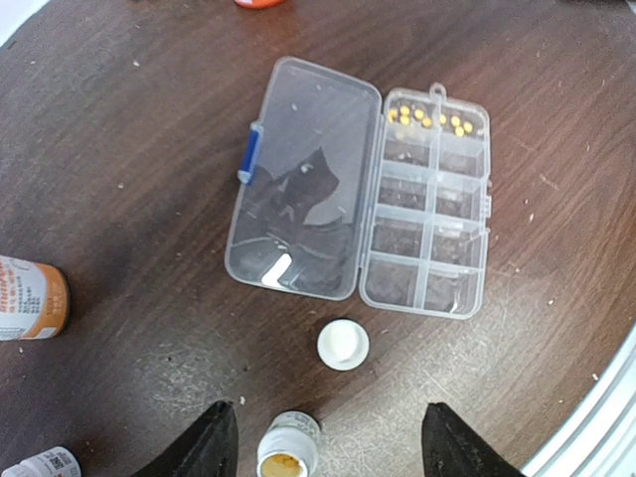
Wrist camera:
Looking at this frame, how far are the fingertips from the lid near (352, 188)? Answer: 5.1 inches
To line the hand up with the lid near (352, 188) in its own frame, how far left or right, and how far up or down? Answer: 0.5 inches to the right, 1.6 inches up
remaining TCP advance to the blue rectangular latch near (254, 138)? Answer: 4.2 inches
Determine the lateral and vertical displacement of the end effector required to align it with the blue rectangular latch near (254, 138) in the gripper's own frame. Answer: 1.5 inches to the left, 2.8 inches up
